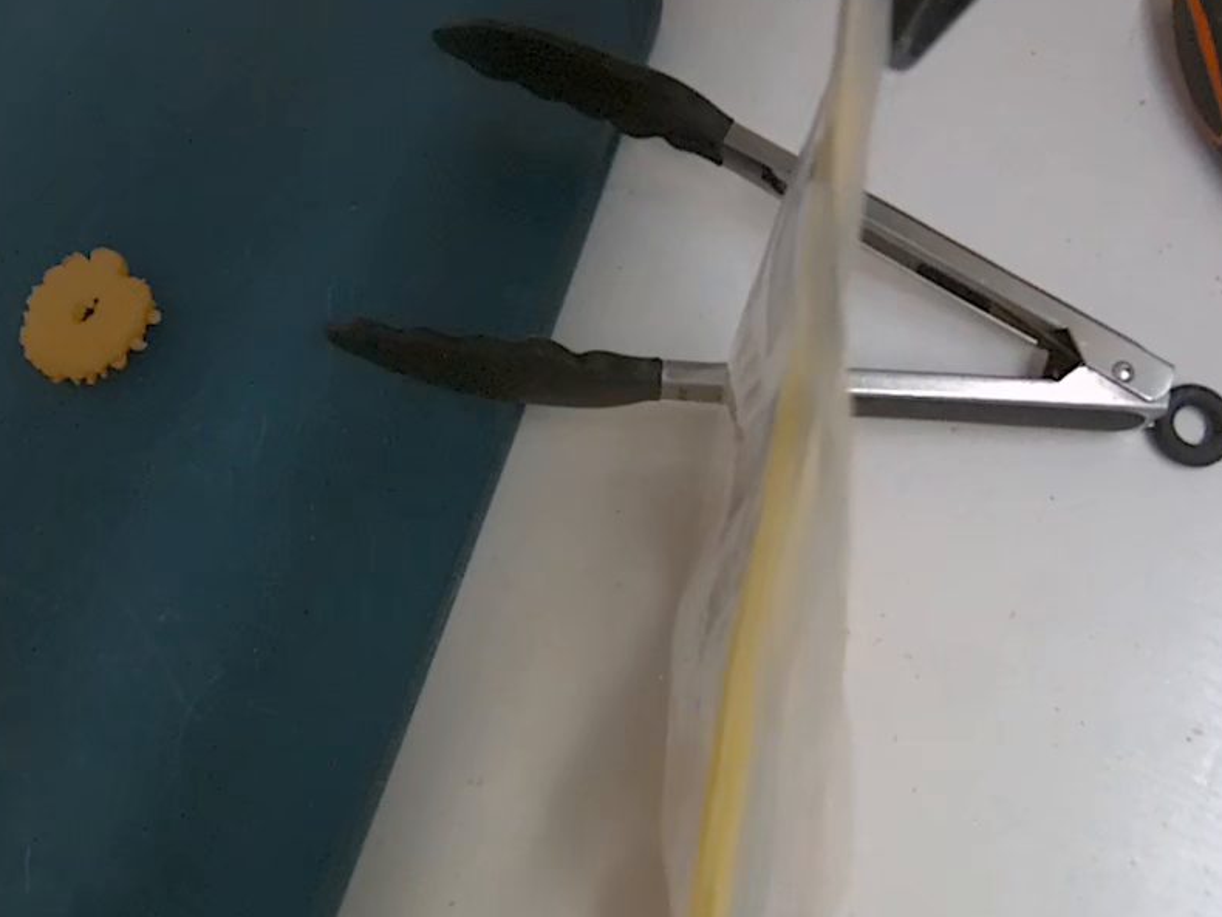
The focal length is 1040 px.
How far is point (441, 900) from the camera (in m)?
0.275
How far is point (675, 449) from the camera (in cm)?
30.8
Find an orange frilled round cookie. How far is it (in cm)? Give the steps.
Location: (85, 320)
Opposite edges: (33, 366), (131, 276)
Size in pixels = √((131 - 33)² + (366 - 276)²) = 133 px
True size ≈ 3.9 cm
Depth = focal length × true size / size in pixels = 1040 × 3.9 / 133 = 30.5 cm
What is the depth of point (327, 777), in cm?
28.3
